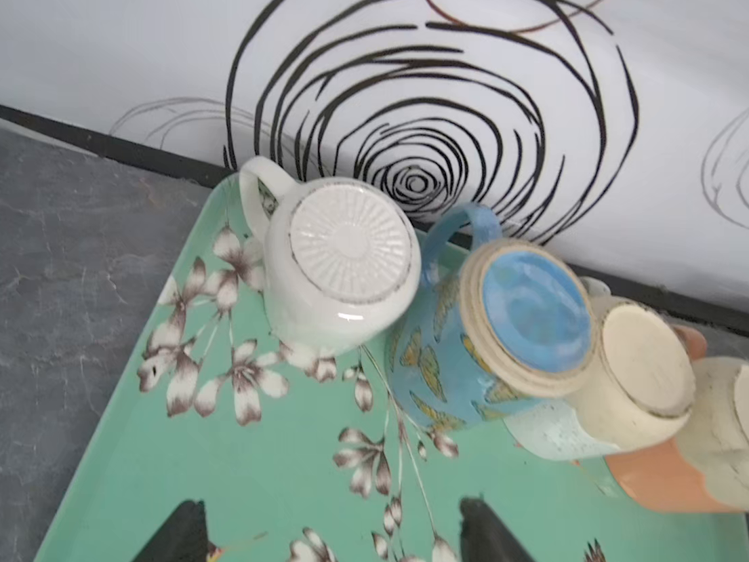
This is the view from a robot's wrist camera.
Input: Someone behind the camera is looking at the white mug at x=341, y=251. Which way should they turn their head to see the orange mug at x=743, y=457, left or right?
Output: right
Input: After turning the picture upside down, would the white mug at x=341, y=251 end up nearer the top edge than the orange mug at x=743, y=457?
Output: no
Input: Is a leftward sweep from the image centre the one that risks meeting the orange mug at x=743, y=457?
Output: no
